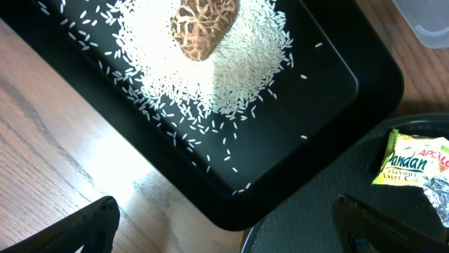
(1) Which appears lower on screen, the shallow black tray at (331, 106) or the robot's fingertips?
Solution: the robot's fingertips
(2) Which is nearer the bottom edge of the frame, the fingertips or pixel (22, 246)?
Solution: pixel (22, 246)
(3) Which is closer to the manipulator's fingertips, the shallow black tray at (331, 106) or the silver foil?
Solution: shallow black tray
